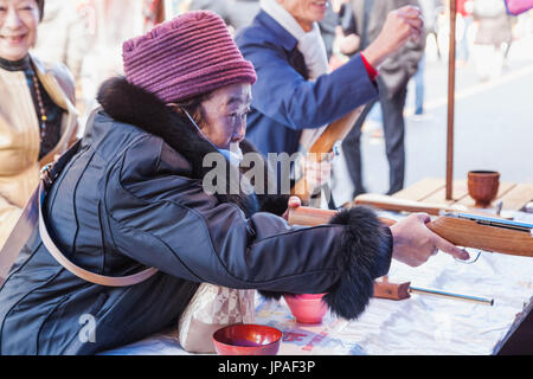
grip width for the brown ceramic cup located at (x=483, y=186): 9cm
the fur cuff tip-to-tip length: 19cm
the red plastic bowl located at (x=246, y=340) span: 12cm
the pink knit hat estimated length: 23cm
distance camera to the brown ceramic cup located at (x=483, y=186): 294cm
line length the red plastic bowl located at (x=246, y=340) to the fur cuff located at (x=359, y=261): 28cm
